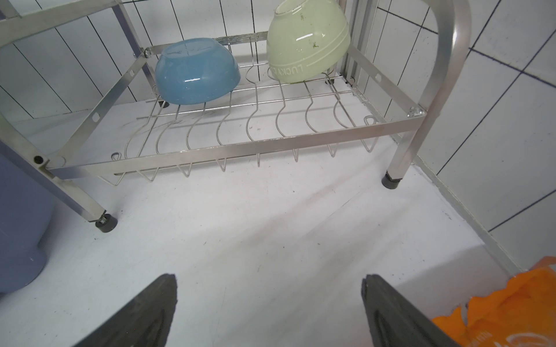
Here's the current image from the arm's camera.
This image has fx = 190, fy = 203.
> Estimate the distance from the camera to the green bowl at [307, 42].
[A] 22.2 centimeters
[B] 9.6 centimeters
[C] 14.6 centimeters
[A] 22.2 centimeters
> Estimate the distance from the camera to the blue bowl at [197, 71].
[A] 40.4 centimeters
[B] 13.4 centimeters
[C] 70.2 centimeters
[D] 23.3 centimeters
[D] 23.3 centimeters
> Estimate the distance from the camera to point [284, 208].
[A] 6.5 centimeters
[B] 9.6 centimeters
[C] 20.8 centimeters
[D] 14.1 centimeters
[C] 20.8 centimeters
